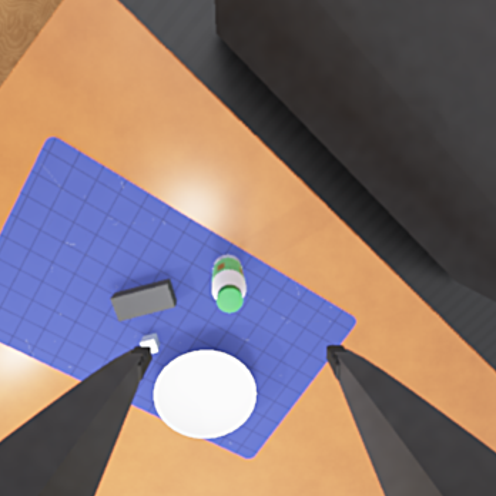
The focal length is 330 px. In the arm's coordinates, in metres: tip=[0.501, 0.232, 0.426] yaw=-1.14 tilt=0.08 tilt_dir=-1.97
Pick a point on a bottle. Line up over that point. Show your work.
Bottle: pixel (228, 282)
Going straight down, the gripper lands at: (226, 219)
Offset right in the image ≈ 0.001 m
Offset up in the image ≈ -0.059 m
Image right, in the arm's axes = (cos(yaw), sin(yaw)) = (cos(-1.14), sin(-1.14)) = (0.418, -0.909)
Image up, in the arm's axes = (-sin(yaw), cos(yaw)) = (0.909, 0.418)
Move = offset right × image right + offset up × image up = 0.001 × (0.418, -0.909) + (-0.059) × (0.909, 0.418) = (-0.053, -0.026) m
New position = tip + move = (0.501, 0.232) + (-0.053, -0.026) = (0.448, 0.206) m
Distance to move = √((-0.053)² + (-0.026)²) = 0.059 m
Lined up before moving (within 0.02 m)? 0.059 ≥ 0.02, so no
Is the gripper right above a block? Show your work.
Block: pixel (144, 300)
Going straight down, the gripper lands at: (226, 219)
Offset right in the image ≈ -0.118 m
Offset up in the image ≈ -0.110 m
Image right, in the arm's axes = (cos(yaw), sin(yaw)) = (cos(-1.14), sin(-1.14)) = (0.418, -0.909)
Image up, in the arm's axes = (-sin(yaw), cos(yaw)) = (0.909, 0.418)
Move = offset right × image right + offset up × image up = -0.118 × (0.418, -0.909) + (-0.110) × (0.909, 0.418) = (-0.149, 0.061) m
New position = tip + move = (0.501, 0.232) + (-0.149, 0.061) = (0.352, 0.293) m
Distance to move = √((-0.149)² + 0.061²) = 0.161 m
Lined up (within 0.02 m)? 0.161 ≥ 0.02, so no
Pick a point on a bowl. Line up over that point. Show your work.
Bowl: pixel (204, 394)
Going straight down, the gripper lands at: (226, 219)
Offset right in the image ≈ -0.039 m
Offset up in the image ≈ -0.286 m
Image right, in the arm's axes = (cos(yaw), sin(yaw)) = (cos(-1.14), sin(-1.14)) = (0.418, -0.909)
Image up, in the arm's axes = (-sin(yaw), cos(yaw)) = (0.909, 0.418)
Move = offset right × image right + offset up × image up = -0.039 × (0.418, -0.909) + (-0.286) × (0.909, 0.418) = (-0.276, -0.084) m
New position = tip + move = (0.501, 0.232) + (-0.276, -0.084) = (0.225, 0.148) m
Distance to move = √((-0.276)² + (-0.084)²) = 0.288 m
Lined up before moving (within 0.02 m)? 0.288 ≥ 0.02, so no
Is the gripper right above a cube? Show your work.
Cube: pixel (151, 341)
Going straight down, the gripper lands at: (226, 219)
Offset right in the image ≈ -0.114 m
Offset up in the image ≈ -0.178 m
Image right, in the arm's axes = (cos(yaw), sin(yaw)) = (cos(-1.14), sin(-1.14)) = (0.418, -0.909)
Image up, in the arm's axes = (-sin(yaw), cos(yaw)) = (0.909, 0.418)
Move = offset right × image right + offset up × image up = -0.114 × (0.418, -0.909) + (-0.178) × (0.909, 0.418) = (-0.209, 0.029) m
New position = tip + move = (0.501, 0.232) + (-0.209, 0.029) = (0.292, 0.261) m
Distance to move = √((-0.209)² + 0.029²) = 0.211 m
Lined up (within 0.02 m)? 0.211 ≥ 0.02, so no
